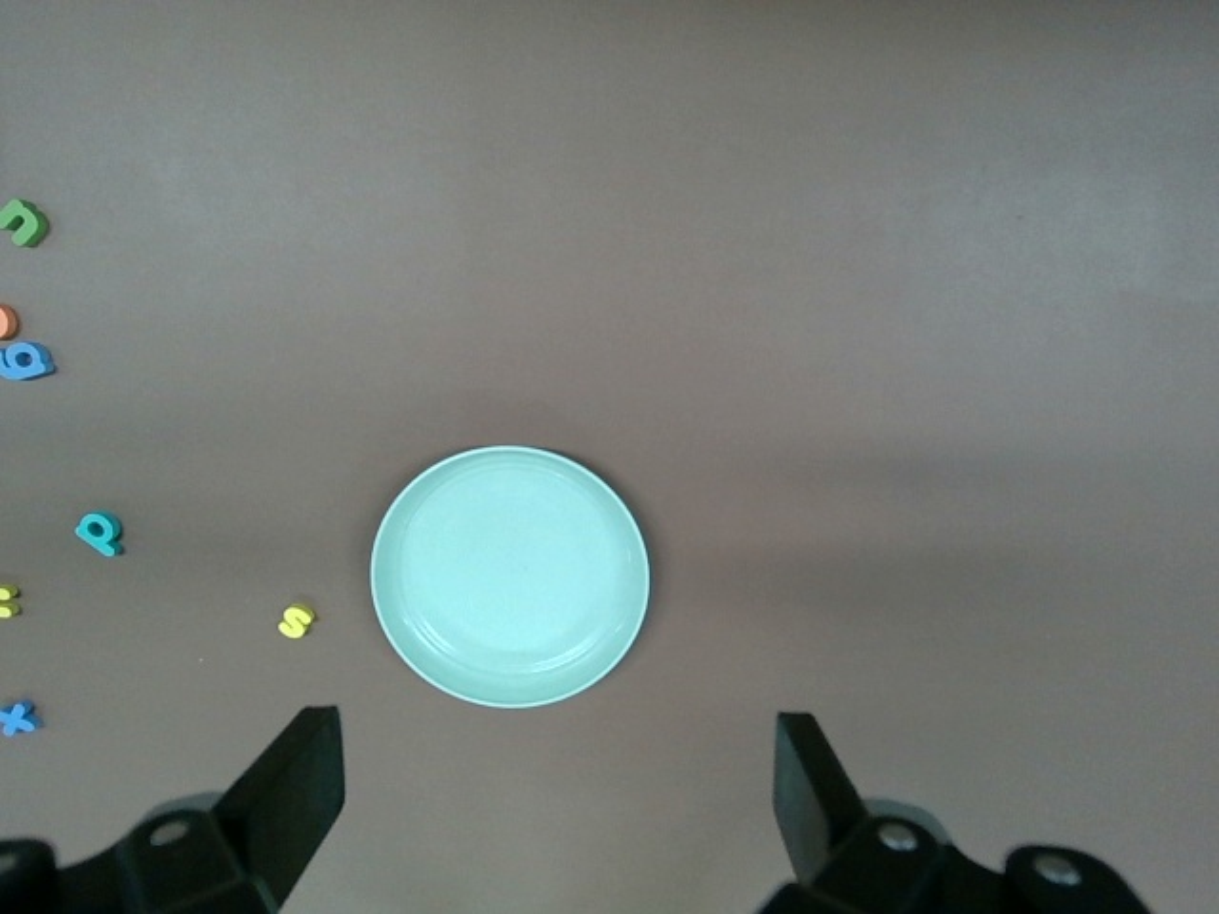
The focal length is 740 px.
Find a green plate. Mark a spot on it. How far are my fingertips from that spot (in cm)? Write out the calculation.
Where the fingertips would meet: pixel (565, 728), depth ≈ 16.4 cm
Green plate: pixel (513, 576), depth ≈ 54.4 cm
Forward = object depth - fingertip depth = 54.4 - 16.4 = 38.0 cm
Right of the fingertips ≈ -6.3 cm
Down from the fingertips ≈ 2.6 cm
Distance = sqrt(forward^2 + right^2 + down^2) = sqrt(38.0^2 + (-6.3)^2 + 2.6^2) = 38.6 cm
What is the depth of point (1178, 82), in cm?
47.7
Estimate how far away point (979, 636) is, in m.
0.56
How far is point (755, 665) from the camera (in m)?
0.56
